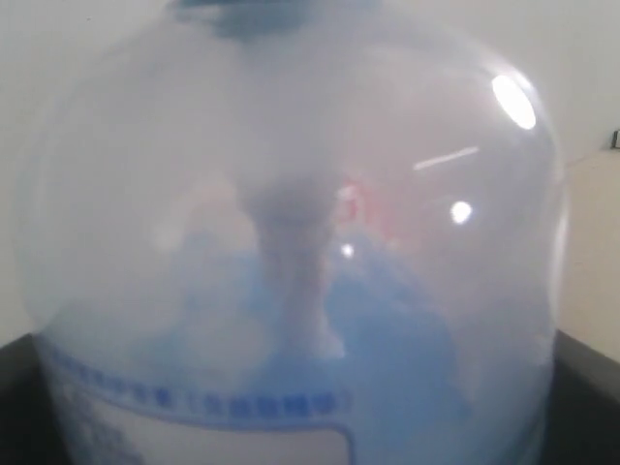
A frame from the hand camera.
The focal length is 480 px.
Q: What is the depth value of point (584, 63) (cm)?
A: Around 57 cm.
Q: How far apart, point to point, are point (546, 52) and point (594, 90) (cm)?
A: Estimated: 14 cm.
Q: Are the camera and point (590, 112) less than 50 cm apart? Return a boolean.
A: False
